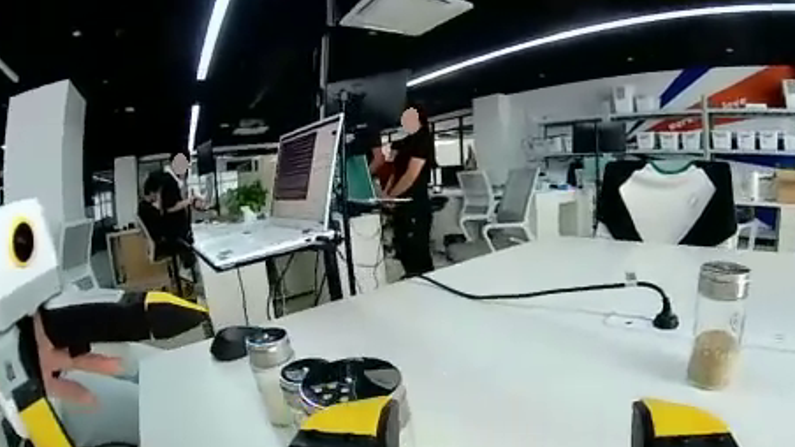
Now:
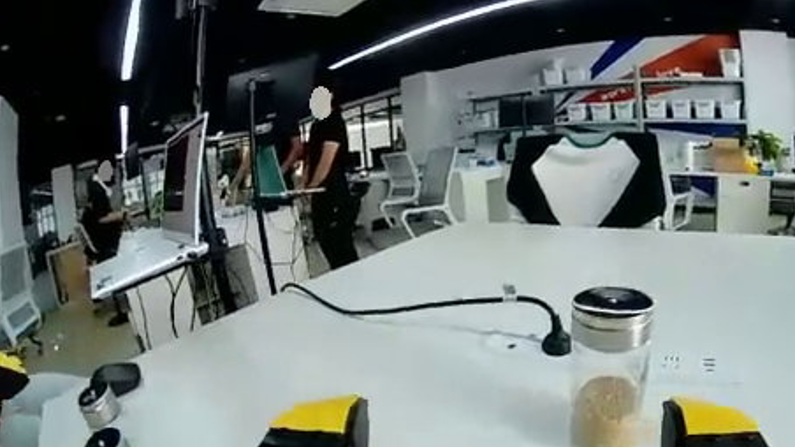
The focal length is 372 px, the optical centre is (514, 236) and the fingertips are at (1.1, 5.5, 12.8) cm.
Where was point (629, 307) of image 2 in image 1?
[740, 271]
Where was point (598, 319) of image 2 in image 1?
[719, 274]
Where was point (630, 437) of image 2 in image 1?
[731, 375]
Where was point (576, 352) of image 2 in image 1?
[694, 311]
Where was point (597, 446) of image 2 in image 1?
[710, 380]
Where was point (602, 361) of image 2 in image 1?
[714, 315]
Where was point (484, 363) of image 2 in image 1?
[606, 335]
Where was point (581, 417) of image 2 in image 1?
[698, 360]
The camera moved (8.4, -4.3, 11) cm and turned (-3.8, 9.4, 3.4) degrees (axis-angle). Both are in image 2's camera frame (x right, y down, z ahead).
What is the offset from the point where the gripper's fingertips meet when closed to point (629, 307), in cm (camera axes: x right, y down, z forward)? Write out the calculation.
Same point in image 1: (740, 271)
Lens distortion: noticeable, but triangulation still works here
With the camera's turn undone = (740, 271) rotated by (3.8, -9.4, -3.4) degrees = (664, 234)
Shift in y = 234 - 307 = -73 px
Pixels from centre = 234 - 236 = -2 px
Depth = (focal length * move down - pixels from centre * move ahead) / shift = (372 * (-4.3) - (-2) * 11) / (-73) = (-1599.6 - (-22)) / (-73) = -1577.6 / (-73) = 21.6 cm
Right of the camera ≈ 7.0 cm
Down from the camera ≈ 4.4 cm
Offset = (right, down, depth) - fingertips = (7.0, 4.4, 21.6) - (1.1, 5.5, 12.8) = (5.9, -1.1, 8.8) cm
If I closed now, would that point be between the fingertips? no
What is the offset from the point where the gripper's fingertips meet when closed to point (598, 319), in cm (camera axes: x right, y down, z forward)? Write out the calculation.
Same point in image 1: (719, 274)
Lens distortion: noticeable, but triangulation still works here
With the camera's turn undone = (719, 274) rotated by (3.8, -9.4, -3.4) degrees = (646, 238)
Shift in y = 238 - 319 = -81 px
Pixels from centre = 238 - 236 = 2 px
Depth = (focal length * move down - pixels from centre * move ahead) / shift = (372 * (-4.3) - 2 * 11) / (-81) = (-1599.6 - 22) / (-81) = -1621.6 / (-81) = 20.0 cm
Right of the camera ≈ 4.7 cm
Down from the camera ≈ 4.7 cm
Offset = (right, down, depth) - fingertips = (4.7, 4.7, 20.0) - (1.1, 5.5, 12.8) = (3.6, -0.8, 7.2) cm
If I closed now, would that point be between the fingertips? no
